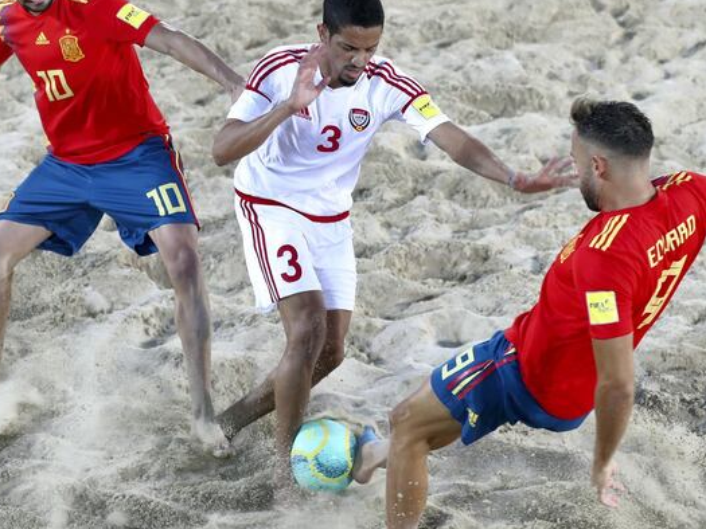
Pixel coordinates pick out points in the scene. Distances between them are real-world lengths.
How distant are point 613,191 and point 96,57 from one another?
3137 mm

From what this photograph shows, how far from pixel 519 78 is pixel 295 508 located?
248 inches

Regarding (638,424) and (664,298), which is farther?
(638,424)

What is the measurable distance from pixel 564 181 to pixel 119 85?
2576 millimetres

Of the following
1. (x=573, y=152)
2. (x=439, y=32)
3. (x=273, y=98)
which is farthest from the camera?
(x=439, y=32)

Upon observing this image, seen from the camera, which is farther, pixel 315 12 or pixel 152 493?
pixel 315 12

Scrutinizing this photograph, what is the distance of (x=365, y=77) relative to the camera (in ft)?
28.6

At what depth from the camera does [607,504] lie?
6752 mm

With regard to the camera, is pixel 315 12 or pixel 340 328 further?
pixel 315 12

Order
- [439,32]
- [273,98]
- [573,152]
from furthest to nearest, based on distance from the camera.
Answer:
[439,32], [273,98], [573,152]

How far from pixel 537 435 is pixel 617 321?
2675 mm

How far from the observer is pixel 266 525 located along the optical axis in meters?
8.11

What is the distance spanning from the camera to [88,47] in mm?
9374

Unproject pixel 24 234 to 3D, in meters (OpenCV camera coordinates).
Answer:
(-1.23, -0.11, 9.47)

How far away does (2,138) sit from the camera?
13533 mm

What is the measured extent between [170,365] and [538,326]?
331 centimetres

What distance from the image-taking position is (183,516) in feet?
27.0

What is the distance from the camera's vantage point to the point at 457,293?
1090 cm

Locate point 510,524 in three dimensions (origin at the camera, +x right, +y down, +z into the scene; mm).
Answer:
(496, 820, 7995)

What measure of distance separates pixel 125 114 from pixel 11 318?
5.13ft

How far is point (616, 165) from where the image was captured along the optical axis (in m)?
6.76

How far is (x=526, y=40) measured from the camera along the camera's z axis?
15096mm

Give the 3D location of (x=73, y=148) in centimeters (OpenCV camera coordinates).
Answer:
(-106, -44, 960)
